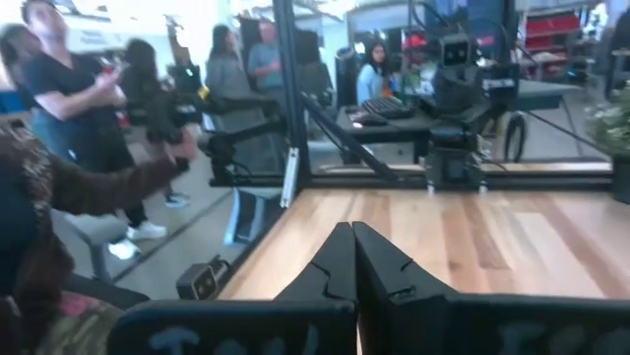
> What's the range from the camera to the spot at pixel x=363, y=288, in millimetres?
~83 mm
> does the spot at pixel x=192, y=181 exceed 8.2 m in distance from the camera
no
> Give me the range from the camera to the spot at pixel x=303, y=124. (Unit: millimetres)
~770 mm
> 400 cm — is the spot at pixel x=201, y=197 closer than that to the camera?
yes
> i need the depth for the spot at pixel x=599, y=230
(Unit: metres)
~0.516 m
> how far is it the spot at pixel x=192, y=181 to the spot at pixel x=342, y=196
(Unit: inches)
~120.2 in
